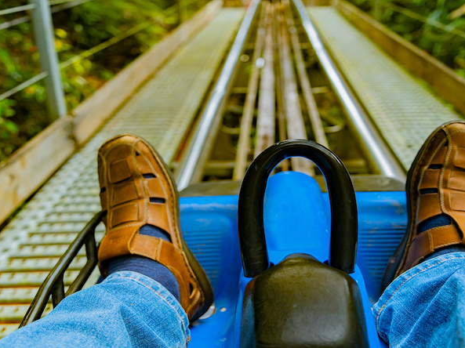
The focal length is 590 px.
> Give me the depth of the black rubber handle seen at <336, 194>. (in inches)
25.1
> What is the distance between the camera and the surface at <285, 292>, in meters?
0.607
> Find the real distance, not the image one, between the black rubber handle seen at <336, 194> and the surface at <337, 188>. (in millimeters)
7
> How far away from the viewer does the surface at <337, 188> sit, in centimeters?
63.6
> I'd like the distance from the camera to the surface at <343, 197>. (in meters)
0.636
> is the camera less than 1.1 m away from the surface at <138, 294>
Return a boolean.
true
